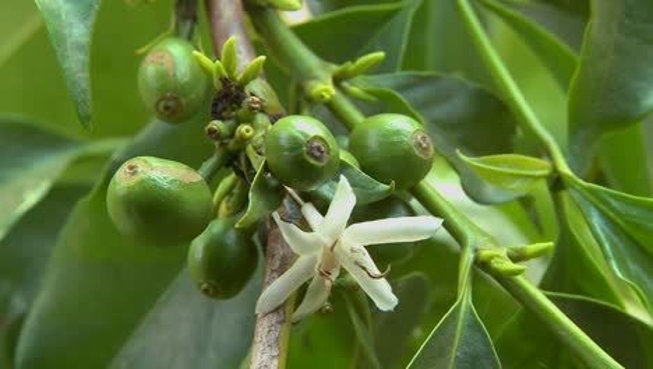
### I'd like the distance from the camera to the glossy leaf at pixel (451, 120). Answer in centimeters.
24

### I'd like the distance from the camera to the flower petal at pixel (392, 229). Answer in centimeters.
19

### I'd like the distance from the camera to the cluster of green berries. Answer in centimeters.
18

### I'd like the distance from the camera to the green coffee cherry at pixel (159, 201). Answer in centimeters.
18

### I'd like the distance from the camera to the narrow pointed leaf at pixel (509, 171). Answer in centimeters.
21

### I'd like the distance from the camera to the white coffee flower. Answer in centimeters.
19

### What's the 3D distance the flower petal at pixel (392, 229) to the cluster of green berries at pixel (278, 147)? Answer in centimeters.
2

